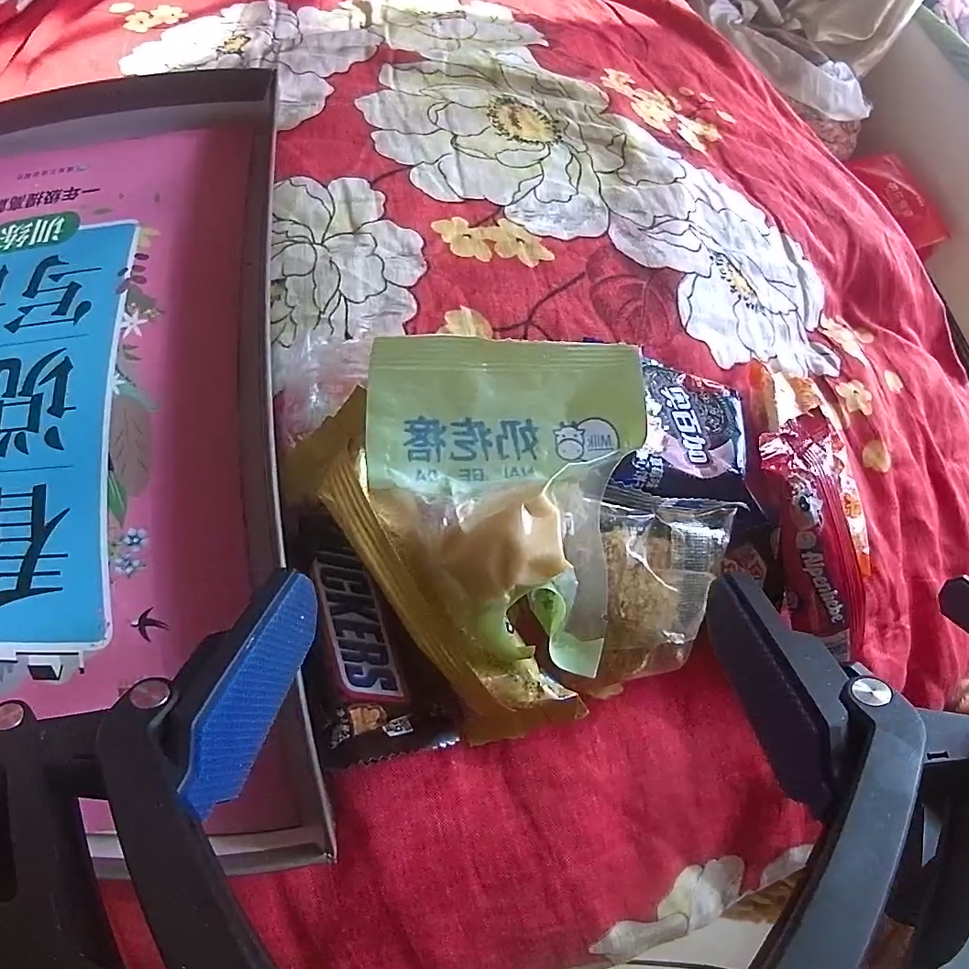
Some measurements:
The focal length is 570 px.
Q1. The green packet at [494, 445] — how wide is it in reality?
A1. 0.058 m

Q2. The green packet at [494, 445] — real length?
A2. 0.086 m

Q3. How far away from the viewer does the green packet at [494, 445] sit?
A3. 0.153 m

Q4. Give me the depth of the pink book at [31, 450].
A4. 0.137 m

